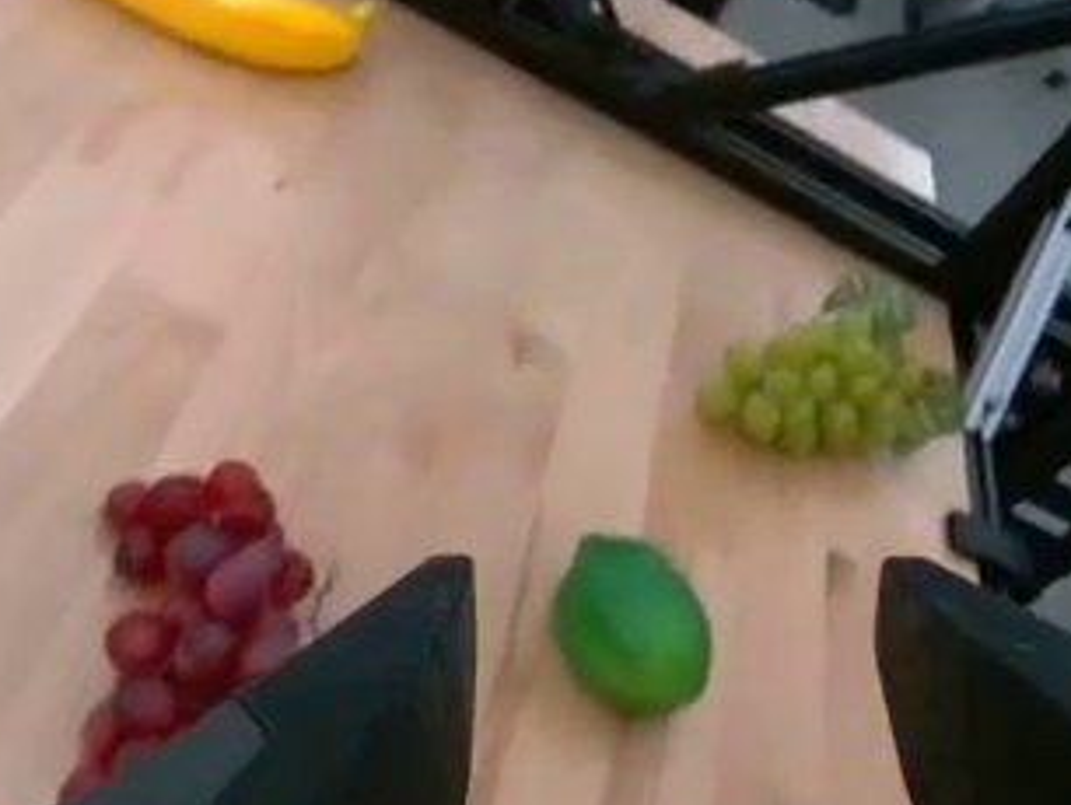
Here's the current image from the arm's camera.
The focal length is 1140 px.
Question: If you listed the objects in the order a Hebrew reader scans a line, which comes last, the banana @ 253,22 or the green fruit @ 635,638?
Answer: the banana

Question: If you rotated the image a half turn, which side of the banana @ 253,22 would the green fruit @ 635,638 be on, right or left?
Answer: left

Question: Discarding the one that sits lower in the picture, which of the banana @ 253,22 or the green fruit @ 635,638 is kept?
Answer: the banana

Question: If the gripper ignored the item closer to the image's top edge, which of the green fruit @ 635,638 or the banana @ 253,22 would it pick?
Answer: the green fruit

